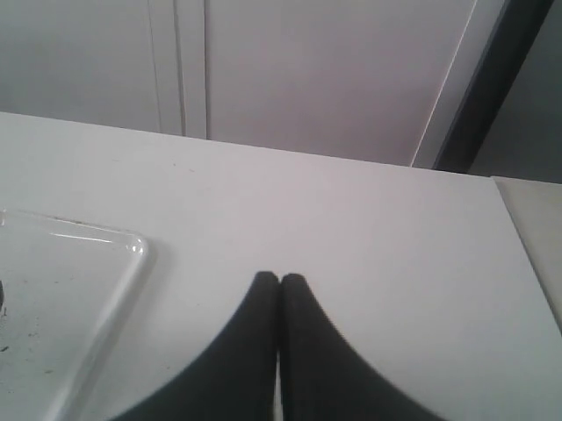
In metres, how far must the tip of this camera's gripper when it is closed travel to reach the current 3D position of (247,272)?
0.347

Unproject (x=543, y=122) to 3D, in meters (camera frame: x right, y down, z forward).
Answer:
(0.564, -0.152, 0.936)

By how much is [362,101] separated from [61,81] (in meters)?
0.766

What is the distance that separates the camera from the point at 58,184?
54.3 cm

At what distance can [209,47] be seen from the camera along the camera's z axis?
3.345 feet

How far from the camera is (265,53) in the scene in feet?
3.324

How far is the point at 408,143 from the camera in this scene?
44.42 inches

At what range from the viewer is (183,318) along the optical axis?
1.359 ft

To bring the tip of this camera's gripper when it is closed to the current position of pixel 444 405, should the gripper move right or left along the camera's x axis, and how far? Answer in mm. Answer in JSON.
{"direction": "right", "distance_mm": 140}

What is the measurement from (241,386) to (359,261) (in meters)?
0.432

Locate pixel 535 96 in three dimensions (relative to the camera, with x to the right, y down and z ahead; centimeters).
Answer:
(52.8, -20.2, 90.6)

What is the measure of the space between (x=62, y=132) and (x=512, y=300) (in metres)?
0.618

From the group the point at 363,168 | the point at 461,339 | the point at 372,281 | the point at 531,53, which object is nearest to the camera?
the point at 461,339

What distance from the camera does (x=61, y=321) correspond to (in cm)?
40.0

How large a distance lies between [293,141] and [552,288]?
767 millimetres

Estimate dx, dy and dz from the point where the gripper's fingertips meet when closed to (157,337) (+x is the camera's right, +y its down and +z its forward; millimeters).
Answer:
(-111, 100, 278)

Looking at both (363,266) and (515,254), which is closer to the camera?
(363,266)

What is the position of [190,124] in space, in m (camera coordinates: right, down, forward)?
(-0.239, -0.186, 1.162)

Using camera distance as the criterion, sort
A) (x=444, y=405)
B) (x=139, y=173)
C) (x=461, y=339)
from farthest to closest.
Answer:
(x=139, y=173) → (x=461, y=339) → (x=444, y=405)

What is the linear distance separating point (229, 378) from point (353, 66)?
100.9 cm

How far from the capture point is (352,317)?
0.430 m

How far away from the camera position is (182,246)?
482 millimetres

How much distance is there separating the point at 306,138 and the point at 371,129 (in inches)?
6.57

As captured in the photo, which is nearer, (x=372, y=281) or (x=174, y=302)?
(x=174, y=302)

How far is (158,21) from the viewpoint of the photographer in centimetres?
99.1

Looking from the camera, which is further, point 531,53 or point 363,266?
point 531,53

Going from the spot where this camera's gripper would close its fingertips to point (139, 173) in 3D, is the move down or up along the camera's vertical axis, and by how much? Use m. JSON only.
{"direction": "up", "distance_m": 0.058}
